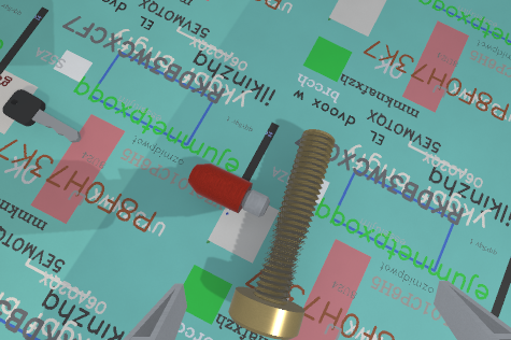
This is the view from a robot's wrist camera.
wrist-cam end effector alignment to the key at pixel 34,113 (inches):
6.3 left; 1.8 up
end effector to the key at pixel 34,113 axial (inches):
4.3
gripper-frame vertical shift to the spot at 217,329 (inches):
2.7 down
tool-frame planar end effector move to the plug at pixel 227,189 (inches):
1.5 left; 0.3 up
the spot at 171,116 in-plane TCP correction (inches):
3.1 left; 1.7 up
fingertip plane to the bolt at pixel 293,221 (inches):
2.3
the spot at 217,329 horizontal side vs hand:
left
